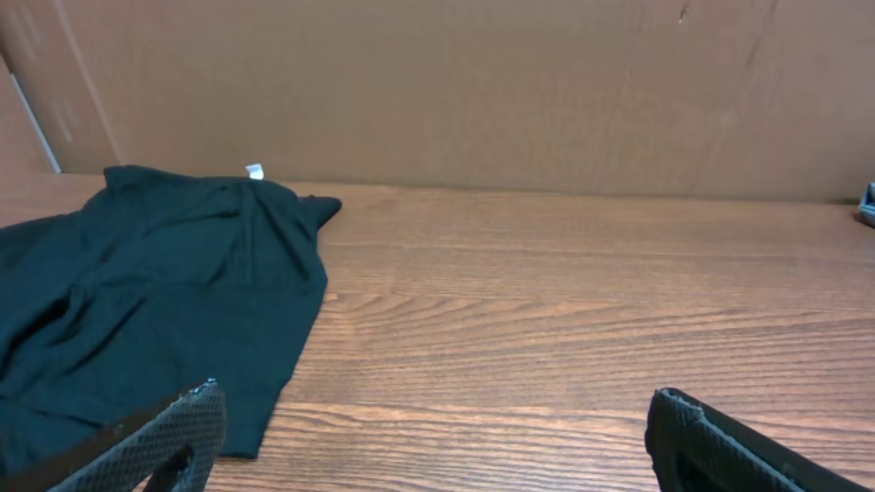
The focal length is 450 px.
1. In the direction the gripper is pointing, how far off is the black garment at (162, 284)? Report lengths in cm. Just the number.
22.1
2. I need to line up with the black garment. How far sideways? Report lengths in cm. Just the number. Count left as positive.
+21.4
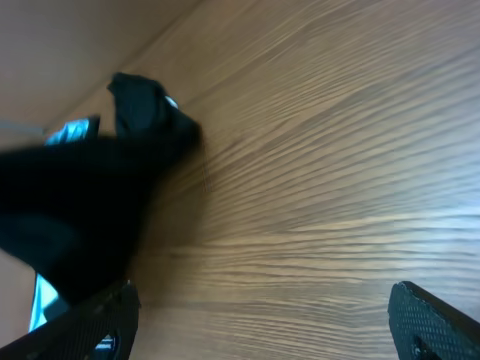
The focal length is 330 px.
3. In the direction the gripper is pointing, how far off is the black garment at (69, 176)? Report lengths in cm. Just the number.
25.6
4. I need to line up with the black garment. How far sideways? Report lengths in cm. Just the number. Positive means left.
+21.9
